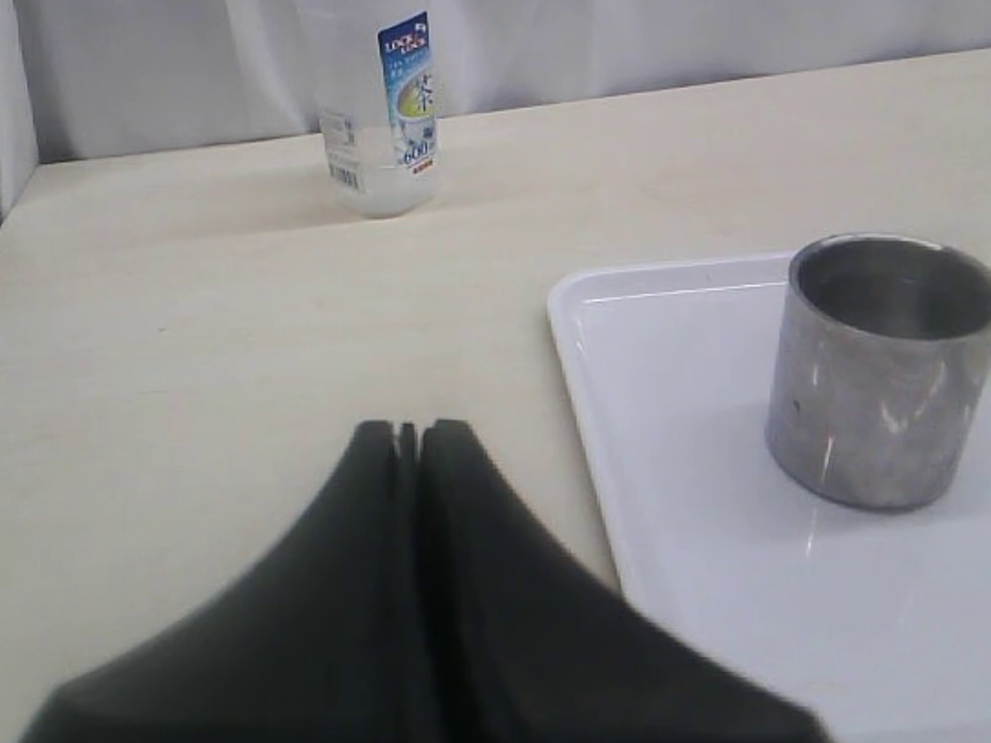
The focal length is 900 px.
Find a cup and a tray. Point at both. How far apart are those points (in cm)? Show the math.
Cup: at (884, 369), depth ≈ 31.6 cm
Tray: at (667, 420), depth ≈ 39.2 cm
Gap in the image plane ≈ 6.2 cm
Depth gap = 39.2 - 31.6 = 7.6 cm
Straight-line distance = √(gap in the image plane² + depth gap²) = √(6.2² + 7.6²) = 9.8 cm
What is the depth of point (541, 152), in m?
0.619
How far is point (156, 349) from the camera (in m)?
0.470
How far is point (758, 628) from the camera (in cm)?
30.8
